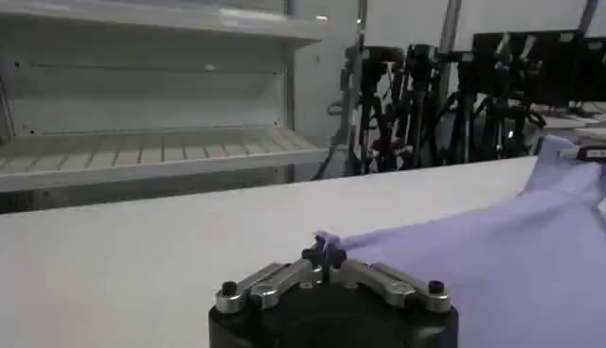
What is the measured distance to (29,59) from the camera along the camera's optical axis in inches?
35.79

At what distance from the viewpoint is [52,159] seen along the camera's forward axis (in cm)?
80.0

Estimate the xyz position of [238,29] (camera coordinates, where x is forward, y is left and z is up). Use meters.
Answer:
(0.769, 0.163, 0.366)

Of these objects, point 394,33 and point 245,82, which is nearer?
point 245,82

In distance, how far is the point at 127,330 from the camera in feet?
0.81

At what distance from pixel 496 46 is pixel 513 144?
699 mm

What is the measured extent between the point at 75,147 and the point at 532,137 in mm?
1781

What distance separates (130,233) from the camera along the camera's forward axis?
0.38 metres

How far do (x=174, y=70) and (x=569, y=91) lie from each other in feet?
5.89

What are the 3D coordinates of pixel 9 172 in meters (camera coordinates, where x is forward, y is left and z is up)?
(0.701, 0.664, 0.012)

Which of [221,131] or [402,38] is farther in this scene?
[402,38]

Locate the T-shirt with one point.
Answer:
(492, 256)

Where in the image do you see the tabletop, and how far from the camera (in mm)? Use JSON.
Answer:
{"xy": [143, 250], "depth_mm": 349}

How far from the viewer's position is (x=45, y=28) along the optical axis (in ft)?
2.97

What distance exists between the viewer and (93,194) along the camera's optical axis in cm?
104.7

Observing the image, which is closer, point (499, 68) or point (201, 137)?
point (201, 137)

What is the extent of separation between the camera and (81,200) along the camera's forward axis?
1.04 meters

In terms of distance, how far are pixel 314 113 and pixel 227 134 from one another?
0.36 m

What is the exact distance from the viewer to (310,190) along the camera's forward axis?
53.1 cm
